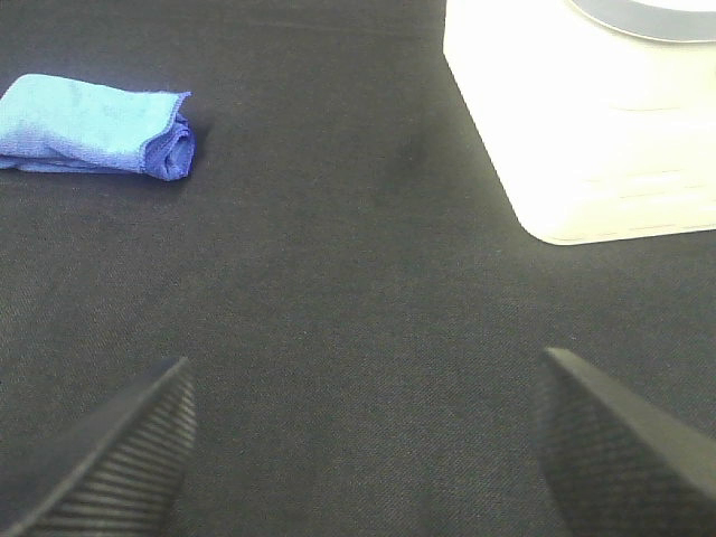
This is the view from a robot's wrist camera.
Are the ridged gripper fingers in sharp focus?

No, the gripper fingers look blurry.

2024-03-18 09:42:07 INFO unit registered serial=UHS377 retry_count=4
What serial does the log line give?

The log line gives the serial UHS377.

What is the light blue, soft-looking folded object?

It is a folded cloth, like a small towel.

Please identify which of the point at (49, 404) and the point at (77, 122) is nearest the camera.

It's the point at (49, 404).

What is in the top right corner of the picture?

It is a white, box-like object with rounded corners and a grey ring on top, only partly in view.

